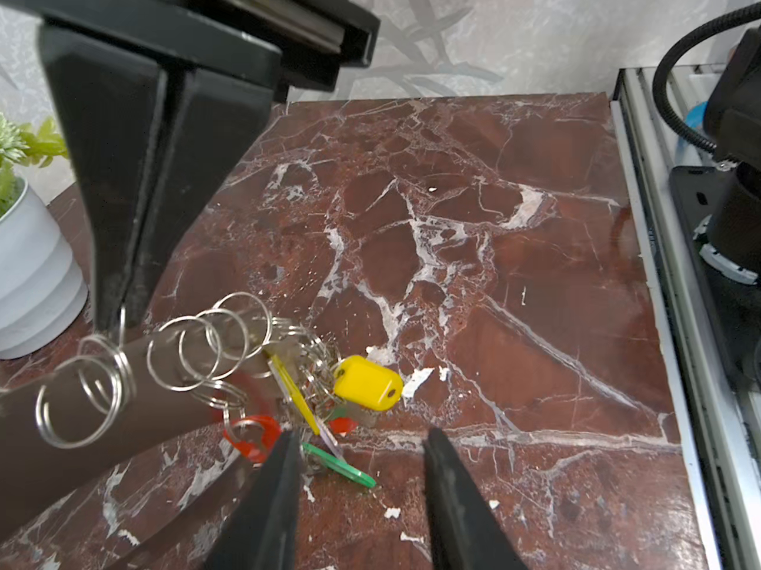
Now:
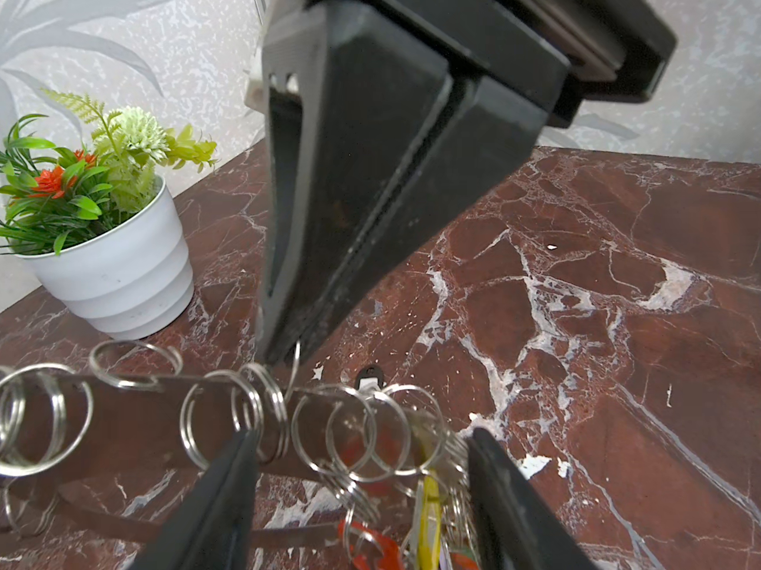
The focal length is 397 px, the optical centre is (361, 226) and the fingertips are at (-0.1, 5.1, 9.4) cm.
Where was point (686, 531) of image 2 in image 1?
[534, 397]
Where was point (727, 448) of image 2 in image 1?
[564, 327]
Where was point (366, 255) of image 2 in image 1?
[153, 222]
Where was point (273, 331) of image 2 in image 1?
[96, 302]
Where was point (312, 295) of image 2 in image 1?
[117, 264]
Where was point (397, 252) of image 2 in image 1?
[184, 215]
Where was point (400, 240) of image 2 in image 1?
[181, 205]
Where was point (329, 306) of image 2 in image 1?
[138, 270]
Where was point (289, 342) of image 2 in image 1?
[113, 307]
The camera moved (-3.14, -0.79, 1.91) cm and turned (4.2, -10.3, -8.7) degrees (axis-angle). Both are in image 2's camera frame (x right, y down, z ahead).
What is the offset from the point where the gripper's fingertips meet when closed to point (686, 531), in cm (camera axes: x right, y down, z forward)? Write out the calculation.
In image 1: (534, 397)
Lens distortion: small
Without the rotation = (534, 397) rotated by (-4.2, 10.3, 8.7) degrees = (601, 486)
Parallax in x = 601 - 686 = -85 px
Pixels from centre = 601 - 361 = 240 px
Depth = (focal length * move right - pixels from centre * move ahead) / parallax = (397 * (-3.14) - 240 * 1.91) / (-85) = (-1246.58 - 458.4) / (-85) = -1704.98 / (-85) = 20.1 cm
Right of the camera: about 16.5 cm
Down from the camera: about 14.5 cm
Offset = (right, down, depth) - fingertips = (16.5, 14.5, 20.1) - (-0.1, 5.1, 9.4) = (16.6, 9.4, 10.7) cm
Would closing now pinch that exact spot? no
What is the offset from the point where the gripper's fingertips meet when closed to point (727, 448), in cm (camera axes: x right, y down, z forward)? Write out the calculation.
In image 1: (564, 327)
Lens distortion: small
Without the rotation = (564, 327) rotated by (-4.2, 10.3, 8.7) degrees = (648, 413)
Parallax in x = 648 - 727 = -79 px
Pixels from centre = 648 - 361 = 287 px
Depth = (focal length * move right - pixels from centre * move ahead) / parallax = (397 * (-3.14) - 287 * 1.91) / (-79) = (-1246.58 - 548.17) / (-79) = -1794.75 / (-79) = 22.7 cm
Right of the camera: about 21.0 cm
Down from the camera: about 11.9 cm
Offset = (right, down, depth) - fingertips = (21.0, 11.9, 22.7) - (-0.1, 5.1, 9.4) = (21.1, 6.8, 13.3) cm
Would closing now pinch that exact spot? no
